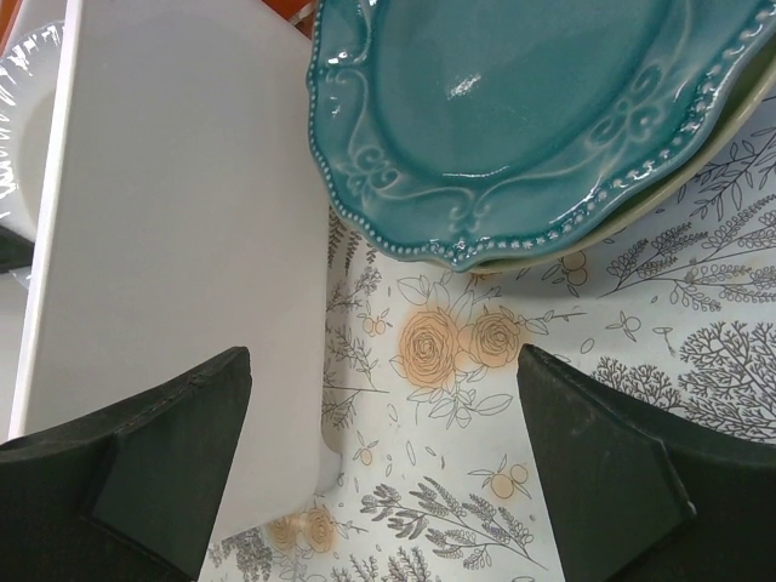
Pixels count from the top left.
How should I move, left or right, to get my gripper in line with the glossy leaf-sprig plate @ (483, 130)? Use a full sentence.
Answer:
From the hand's current position, the glossy leaf-sprig plate @ (483, 130) is to the right.
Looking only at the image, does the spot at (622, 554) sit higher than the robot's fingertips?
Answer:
No.
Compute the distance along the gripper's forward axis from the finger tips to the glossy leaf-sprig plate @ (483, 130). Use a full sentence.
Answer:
Only counting the approach direction, the glossy leaf-sprig plate @ (483, 130) is forward of the fingertip plane by 0.087 m.
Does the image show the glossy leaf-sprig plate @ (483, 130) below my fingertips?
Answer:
No.
